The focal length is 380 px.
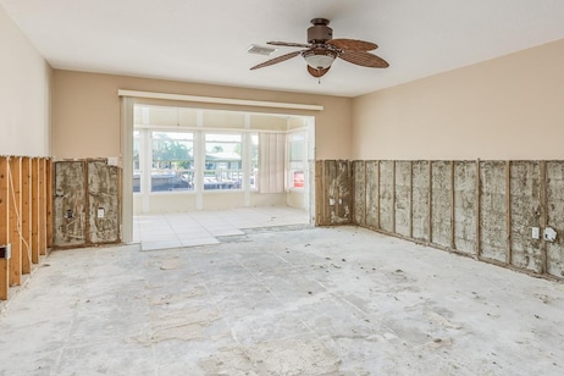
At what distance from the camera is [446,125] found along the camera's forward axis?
564cm

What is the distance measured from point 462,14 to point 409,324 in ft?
9.53

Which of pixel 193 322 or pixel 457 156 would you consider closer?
pixel 193 322

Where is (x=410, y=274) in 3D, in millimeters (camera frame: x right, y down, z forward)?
(1583, 1046, 4554)

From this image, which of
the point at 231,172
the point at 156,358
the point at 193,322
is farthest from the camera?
the point at 231,172

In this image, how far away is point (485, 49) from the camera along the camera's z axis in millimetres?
4417

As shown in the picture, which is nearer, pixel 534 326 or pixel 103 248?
pixel 534 326

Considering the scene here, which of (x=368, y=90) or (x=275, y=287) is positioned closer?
(x=275, y=287)

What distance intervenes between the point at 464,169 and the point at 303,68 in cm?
284

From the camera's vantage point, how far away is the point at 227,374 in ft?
8.44

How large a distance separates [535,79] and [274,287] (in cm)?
399

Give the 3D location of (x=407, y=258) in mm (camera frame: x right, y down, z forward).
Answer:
(1799, 998, 5317)

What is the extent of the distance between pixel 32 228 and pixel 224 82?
3570 mm

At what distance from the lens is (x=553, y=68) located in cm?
403

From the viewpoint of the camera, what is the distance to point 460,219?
5452mm

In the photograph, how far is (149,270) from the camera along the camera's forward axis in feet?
16.7

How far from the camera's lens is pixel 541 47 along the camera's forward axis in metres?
4.15

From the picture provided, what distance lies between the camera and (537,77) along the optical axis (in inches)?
166

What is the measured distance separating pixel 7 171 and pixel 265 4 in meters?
2.89

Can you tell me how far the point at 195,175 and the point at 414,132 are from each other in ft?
22.4

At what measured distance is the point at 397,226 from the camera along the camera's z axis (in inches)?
270

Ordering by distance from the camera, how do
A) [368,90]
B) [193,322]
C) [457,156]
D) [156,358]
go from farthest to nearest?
1. [368,90]
2. [457,156]
3. [193,322]
4. [156,358]

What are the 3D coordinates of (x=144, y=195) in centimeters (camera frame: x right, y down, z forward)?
(-364, 18, 1076)
